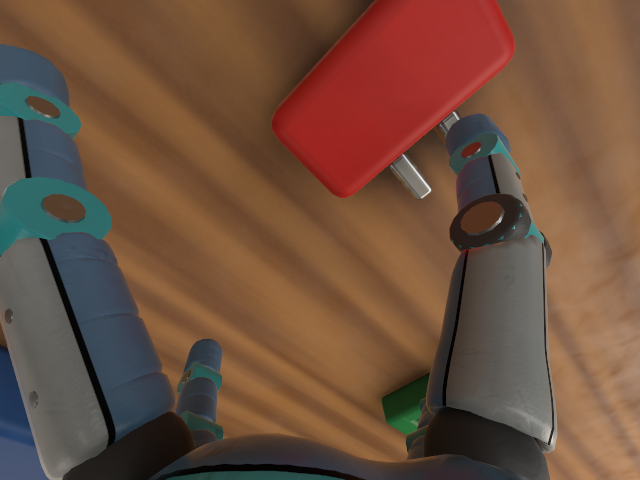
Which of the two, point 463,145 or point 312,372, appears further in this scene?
point 312,372

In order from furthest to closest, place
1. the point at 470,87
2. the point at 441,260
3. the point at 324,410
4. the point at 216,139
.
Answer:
the point at 324,410, the point at 441,260, the point at 216,139, the point at 470,87

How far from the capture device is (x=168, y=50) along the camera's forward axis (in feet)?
0.421

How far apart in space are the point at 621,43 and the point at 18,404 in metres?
0.398

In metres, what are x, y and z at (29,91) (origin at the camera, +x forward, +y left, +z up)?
(0.062, 0.060, 0.031)

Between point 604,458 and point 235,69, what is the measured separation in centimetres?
54.6

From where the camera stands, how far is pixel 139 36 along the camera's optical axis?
0.412 ft

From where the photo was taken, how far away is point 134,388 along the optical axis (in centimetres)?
4.1

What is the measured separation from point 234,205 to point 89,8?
0.098m

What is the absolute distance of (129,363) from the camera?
4.3cm

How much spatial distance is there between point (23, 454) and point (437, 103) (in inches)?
12.98

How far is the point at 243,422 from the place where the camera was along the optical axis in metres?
0.285

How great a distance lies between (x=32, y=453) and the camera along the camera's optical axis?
0.204 metres

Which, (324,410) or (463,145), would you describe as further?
(324,410)

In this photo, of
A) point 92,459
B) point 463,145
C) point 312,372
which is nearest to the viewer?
point 92,459

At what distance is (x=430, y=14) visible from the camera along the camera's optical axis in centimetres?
10.1

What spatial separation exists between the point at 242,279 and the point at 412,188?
11.9cm

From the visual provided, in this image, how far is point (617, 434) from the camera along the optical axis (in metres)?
0.323

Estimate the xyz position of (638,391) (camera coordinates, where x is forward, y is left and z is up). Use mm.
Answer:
(280, -298, -142)

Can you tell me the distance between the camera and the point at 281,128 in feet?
0.391

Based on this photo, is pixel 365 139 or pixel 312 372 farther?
pixel 312 372

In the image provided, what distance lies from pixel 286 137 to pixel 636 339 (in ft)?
1.040

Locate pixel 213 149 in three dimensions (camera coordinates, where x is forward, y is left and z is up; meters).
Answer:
(0.151, 0.054, 0.046)
